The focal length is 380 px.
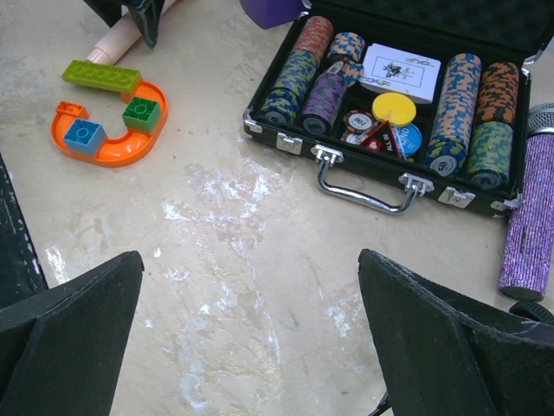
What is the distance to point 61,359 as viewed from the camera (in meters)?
0.081

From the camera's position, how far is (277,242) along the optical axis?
0.389m

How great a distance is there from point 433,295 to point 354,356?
0.884ft

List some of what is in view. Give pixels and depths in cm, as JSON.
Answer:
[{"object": "table", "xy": [248, 260], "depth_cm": 37.8}]

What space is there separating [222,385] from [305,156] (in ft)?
0.825

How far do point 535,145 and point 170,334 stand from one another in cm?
42.6

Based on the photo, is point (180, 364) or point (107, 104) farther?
point (107, 104)

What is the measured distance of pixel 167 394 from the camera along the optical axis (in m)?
0.316

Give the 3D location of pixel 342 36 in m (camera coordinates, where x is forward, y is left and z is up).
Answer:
(0.478, -0.081, 0.214)

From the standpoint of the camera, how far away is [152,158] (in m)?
0.428

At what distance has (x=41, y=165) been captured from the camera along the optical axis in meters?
0.416

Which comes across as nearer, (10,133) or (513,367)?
(513,367)

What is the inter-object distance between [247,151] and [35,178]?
0.243 meters

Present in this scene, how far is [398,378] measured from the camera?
11.0 cm

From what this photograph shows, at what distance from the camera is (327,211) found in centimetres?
40.9

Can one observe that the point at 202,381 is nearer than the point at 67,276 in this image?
Yes

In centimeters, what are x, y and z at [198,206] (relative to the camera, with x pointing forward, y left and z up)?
(40.3, 8.5, 0.1)

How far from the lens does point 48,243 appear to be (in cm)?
37.3
